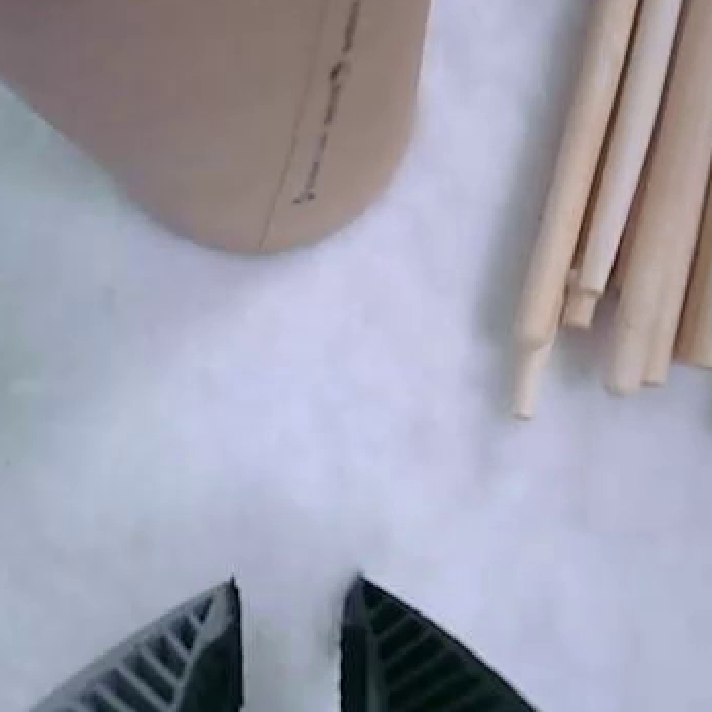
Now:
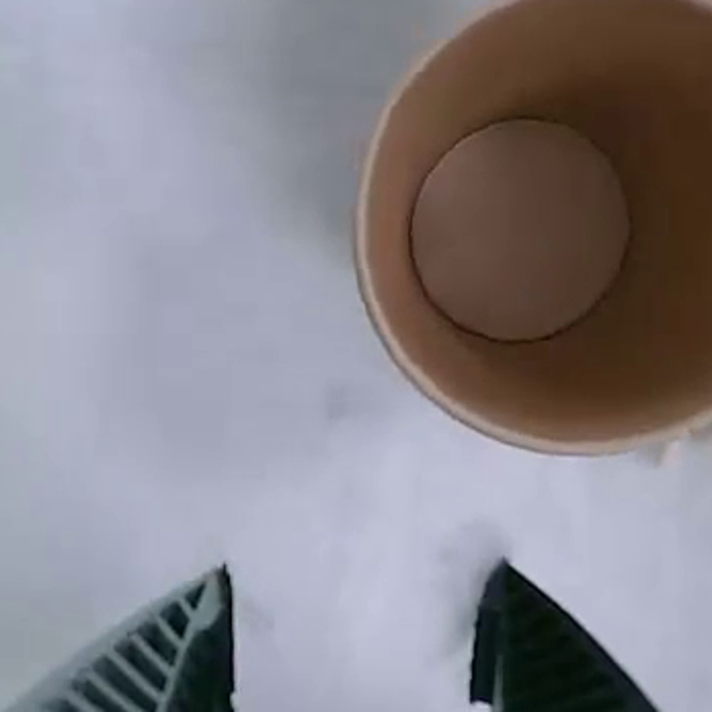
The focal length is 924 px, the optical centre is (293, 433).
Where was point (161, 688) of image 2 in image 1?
on the gripper
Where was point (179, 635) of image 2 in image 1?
on the gripper
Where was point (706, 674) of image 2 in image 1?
out of view
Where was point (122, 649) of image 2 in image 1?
on the gripper
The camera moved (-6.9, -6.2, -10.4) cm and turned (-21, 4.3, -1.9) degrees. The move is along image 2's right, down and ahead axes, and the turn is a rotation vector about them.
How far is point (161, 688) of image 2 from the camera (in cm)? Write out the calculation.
In image 1: it moves with the camera, so can't triangulate
Depth by eye ~ 10.7 cm
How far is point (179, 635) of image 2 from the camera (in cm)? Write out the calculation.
In image 1: it moves with the camera, so can't triangulate
Depth by eye ~ 11.7 cm
